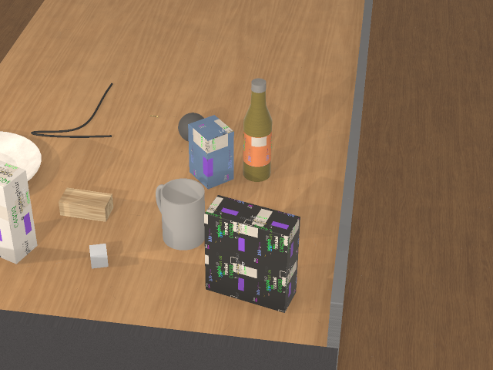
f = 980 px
Estimate the distance from the camera to the mug at (182, 217). No need to be exact.
1.9m

Say the depth of the spot at (296, 279). No need to be exact.
1.8m

I want to know how far the box at (251, 253) is from the camera. No need to be exact.
1.7m

From this vantage point, how far off is the spot at (212, 163)? No need to be exact.
2.0m

In this image, which is closer: the spot at (230, 106) or the spot at (414, 85)?
The spot at (230, 106)

Compute the depth of the spot at (22, 141) in camera coordinates. No need to be exact.
2.2m

How far away from the viewer does the spot at (52, 132) sit? No need to be exact.
2.2m

